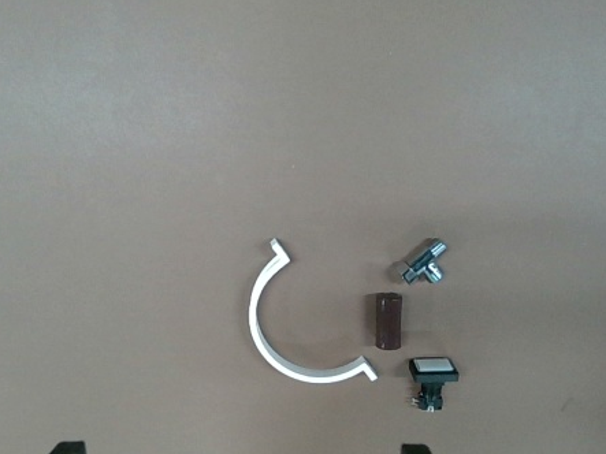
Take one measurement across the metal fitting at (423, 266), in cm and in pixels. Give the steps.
Physical size ≈ 5.9 cm
Edges: (405, 281), (446, 249)
Size in the image = √((446 − 405)² + (281 − 249)²) = 52 px
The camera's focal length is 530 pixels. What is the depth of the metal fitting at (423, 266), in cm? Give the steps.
Distance = focal length × physical size / size in the image = 530 × 5.9 / 52 = 60.1 cm
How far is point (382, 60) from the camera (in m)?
0.558
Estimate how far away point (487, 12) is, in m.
0.547
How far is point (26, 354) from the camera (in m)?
0.634
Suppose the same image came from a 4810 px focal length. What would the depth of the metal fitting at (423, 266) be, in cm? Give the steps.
Distance = focal length × physical size / size in the image = 4810 × 5.9 / 52 = 545.8 cm
